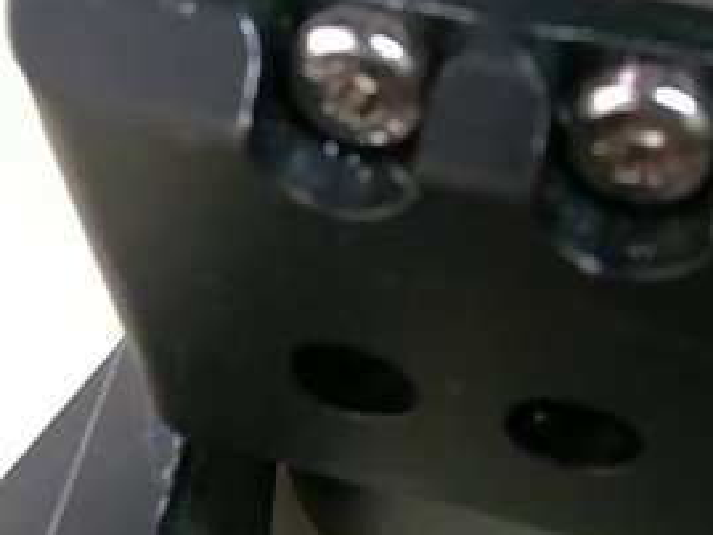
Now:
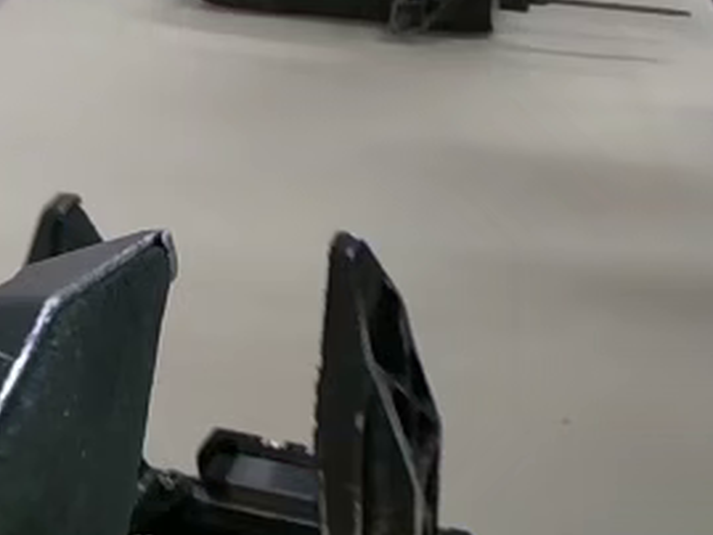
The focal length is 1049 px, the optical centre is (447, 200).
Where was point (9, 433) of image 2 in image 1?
on the gripper
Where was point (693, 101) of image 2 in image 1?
out of view
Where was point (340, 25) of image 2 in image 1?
out of view
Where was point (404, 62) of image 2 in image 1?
out of view
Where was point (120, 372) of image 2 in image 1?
on the gripper
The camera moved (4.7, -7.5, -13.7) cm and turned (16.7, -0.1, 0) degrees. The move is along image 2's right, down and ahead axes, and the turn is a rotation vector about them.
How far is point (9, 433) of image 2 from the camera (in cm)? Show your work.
Match in image 1: it moves with the camera, so can't triangulate
Depth ≈ 6.6 cm
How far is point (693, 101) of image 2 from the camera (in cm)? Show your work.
Match in image 1: out of view, so can't triangulate
Depth ≈ 48.7 cm
